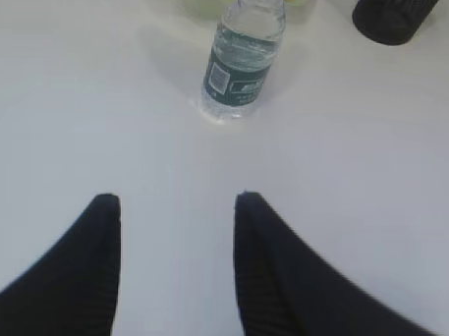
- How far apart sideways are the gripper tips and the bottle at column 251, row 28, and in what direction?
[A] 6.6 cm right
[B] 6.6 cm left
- [A] 6.6 cm right
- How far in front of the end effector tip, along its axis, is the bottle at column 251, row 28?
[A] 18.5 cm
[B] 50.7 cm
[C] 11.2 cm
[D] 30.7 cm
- [D] 30.7 cm
